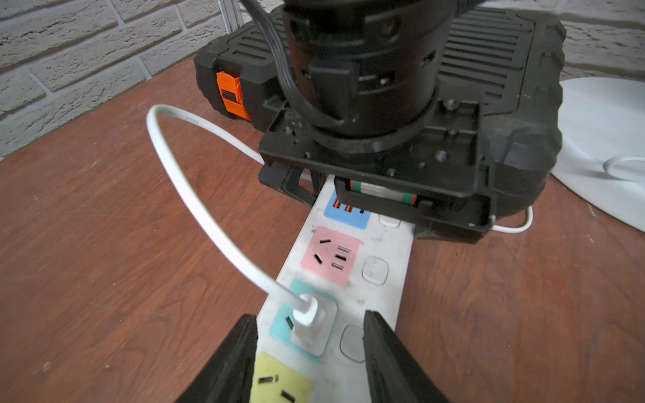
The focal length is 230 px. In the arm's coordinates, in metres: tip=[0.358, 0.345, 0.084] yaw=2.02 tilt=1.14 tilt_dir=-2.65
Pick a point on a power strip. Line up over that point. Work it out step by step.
Power strip: at (384, 251)
Going straight down, the gripper lands at: (320, 340)
Error right in the picture: about 0.041 m
Error up in the picture: about 0.046 m
Picture right, in the arm's axes = (cos(yaw), sin(yaw)) = (cos(2.02), sin(2.02)) = (-0.434, 0.901)
Picture up, in the arm's axes = (-sin(yaw), cos(yaw)) = (-0.901, -0.434)
Move = error right * picture right + error up * picture up = 0.041 * (-0.434, 0.901) + 0.046 * (-0.901, -0.434) = (-0.059, 0.017) m
Goal = tip + move = (0.358, 0.345) + (-0.059, 0.017) = (0.299, 0.362) m
Length of the move = sqrt((-0.059)^2 + 0.017^2) = 0.061 m
Lined up already (within 0.02 m)? 0.061 >= 0.02, so no
